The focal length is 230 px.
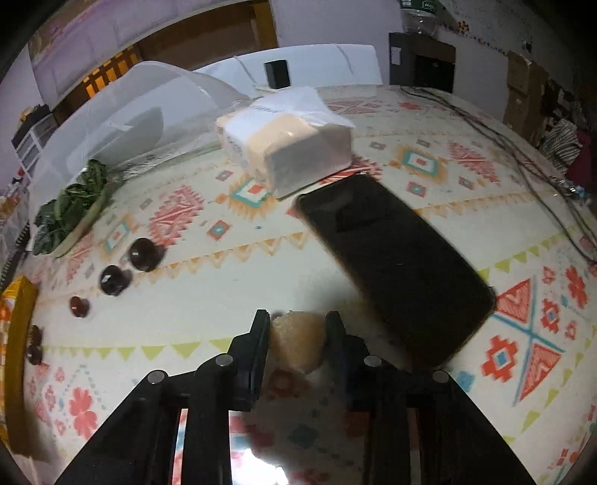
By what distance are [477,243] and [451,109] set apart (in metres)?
0.41

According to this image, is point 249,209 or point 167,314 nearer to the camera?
point 167,314

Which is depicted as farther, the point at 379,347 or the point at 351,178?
the point at 351,178

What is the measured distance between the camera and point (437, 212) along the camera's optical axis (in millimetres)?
170

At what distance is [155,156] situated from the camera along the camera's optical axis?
0.966 ft

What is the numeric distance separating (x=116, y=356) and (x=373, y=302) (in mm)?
196

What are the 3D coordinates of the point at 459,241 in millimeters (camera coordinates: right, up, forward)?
(132, 13, 149)

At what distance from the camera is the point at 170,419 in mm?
54

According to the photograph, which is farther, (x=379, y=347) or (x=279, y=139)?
(x=279, y=139)

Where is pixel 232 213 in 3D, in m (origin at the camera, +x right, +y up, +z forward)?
(-0.057, 0.040, 0.200)

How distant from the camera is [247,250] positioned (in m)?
0.17

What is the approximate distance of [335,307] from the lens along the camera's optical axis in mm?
136

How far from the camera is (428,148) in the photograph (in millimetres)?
232

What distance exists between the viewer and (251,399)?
6.8 cm

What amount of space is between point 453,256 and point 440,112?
1.246 ft

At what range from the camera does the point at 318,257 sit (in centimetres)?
15.9

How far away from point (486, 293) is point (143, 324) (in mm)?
250
